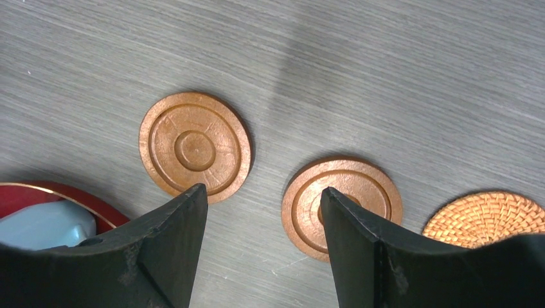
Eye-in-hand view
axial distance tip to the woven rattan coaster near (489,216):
33 millimeters
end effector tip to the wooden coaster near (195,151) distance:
135 millimeters
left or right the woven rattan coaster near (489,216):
Right
